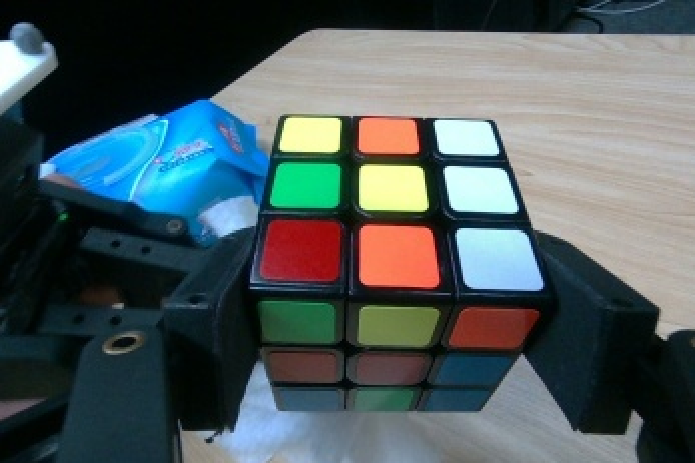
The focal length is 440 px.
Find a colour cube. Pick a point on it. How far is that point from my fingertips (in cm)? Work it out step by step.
Where the fingertips would meet: at (378, 265), depth ≈ 11.2 cm
Colour cube: at (401, 291), depth ≈ 7.6 cm
Forward = object depth − fingertip depth = 7.6 − 11.2 = -3.6 cm
Right of the fingertips ≈ 0.1 cm
Down from the fingertips ≈ 0.2 cm
Straight-line distance = √(forward² + right² + down²) = √((-3.6)² + 0.1² + 0.2²) = 3.6 cm
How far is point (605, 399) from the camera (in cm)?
6.9
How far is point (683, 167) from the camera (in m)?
0.25
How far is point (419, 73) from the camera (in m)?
0.42
